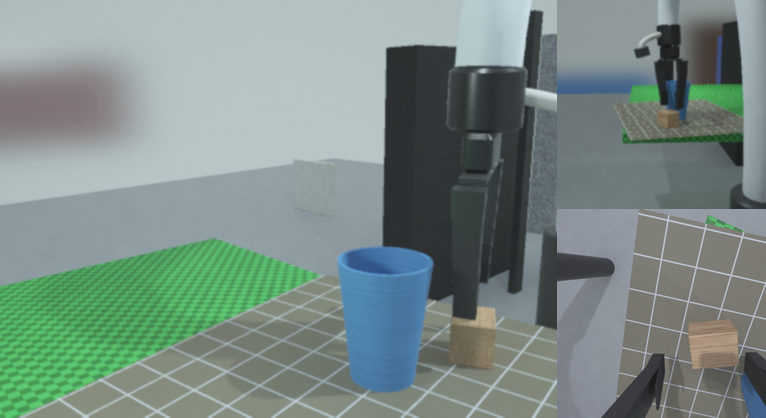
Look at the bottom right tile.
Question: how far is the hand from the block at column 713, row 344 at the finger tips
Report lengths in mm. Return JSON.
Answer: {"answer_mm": 20}

